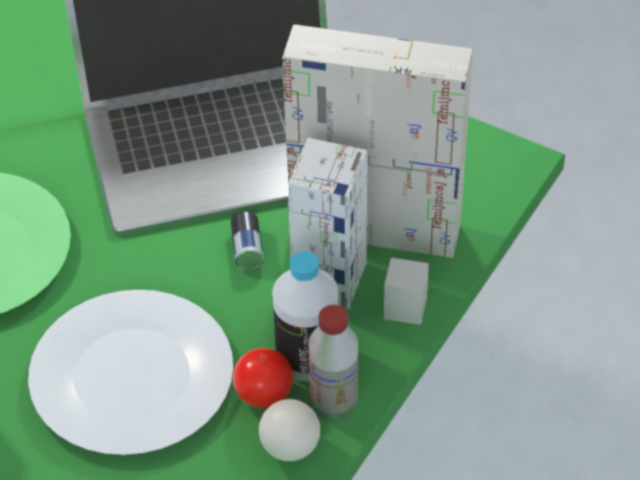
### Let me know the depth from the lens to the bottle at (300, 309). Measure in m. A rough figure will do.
approximately 1.8 meters

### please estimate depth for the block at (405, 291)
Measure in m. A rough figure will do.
approximately 1.9 meters

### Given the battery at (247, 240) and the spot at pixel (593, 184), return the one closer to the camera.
the battery at (247, 240)

